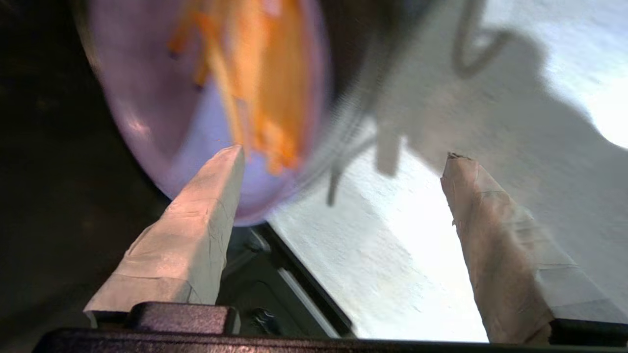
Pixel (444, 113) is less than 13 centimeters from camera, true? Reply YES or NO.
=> NO.
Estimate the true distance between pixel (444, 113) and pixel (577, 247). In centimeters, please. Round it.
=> Roughly 11 centimeters.
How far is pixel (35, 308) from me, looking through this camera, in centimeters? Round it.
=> Roughly 24 centimeters.
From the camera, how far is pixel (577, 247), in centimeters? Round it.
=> Roughly 19 centimeters.
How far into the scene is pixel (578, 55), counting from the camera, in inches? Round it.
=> Roughly 6 inches.
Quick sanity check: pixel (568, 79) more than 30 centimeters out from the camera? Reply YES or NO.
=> NO.
